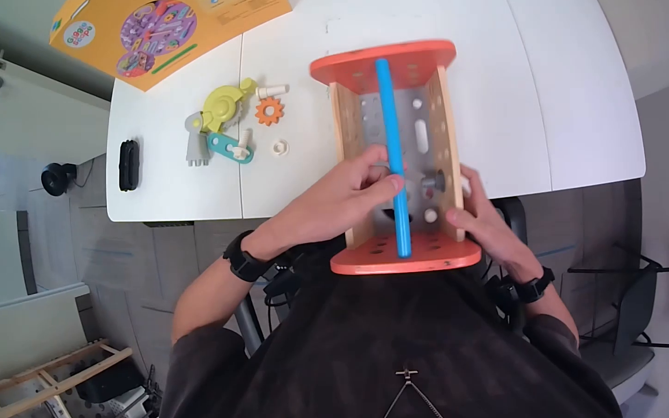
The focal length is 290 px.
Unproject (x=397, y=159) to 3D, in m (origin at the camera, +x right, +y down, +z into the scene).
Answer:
(0.068, -0.053, 0.299)

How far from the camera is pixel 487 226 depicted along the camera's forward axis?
319 mm

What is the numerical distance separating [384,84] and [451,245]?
0.688 feet

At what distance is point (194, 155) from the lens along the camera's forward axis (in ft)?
1.595

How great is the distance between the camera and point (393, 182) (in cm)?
28.0

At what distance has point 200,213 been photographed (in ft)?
1.721

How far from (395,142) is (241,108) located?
12.74 inches

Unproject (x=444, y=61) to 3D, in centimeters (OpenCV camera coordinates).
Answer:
(13.5, -17.8, 29.4)

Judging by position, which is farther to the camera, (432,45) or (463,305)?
(463,305)

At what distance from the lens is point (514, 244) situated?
0.320m

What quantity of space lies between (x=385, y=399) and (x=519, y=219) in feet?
1.335

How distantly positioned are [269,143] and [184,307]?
31.6cm

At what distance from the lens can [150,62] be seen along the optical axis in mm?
442

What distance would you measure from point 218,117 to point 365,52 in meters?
0.320

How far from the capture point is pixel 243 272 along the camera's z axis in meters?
0.297

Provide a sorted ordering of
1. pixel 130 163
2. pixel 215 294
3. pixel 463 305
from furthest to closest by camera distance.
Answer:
pixel 130 163 → pixel 463 305 → pixel 215 294

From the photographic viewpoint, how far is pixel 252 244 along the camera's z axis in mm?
288

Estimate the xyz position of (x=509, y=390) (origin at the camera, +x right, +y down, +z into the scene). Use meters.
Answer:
(0.162, 0.179, 0.192)

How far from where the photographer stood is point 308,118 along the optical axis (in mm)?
491

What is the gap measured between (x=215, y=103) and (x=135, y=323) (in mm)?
1704

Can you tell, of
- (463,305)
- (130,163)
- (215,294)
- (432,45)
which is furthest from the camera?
(130,163)
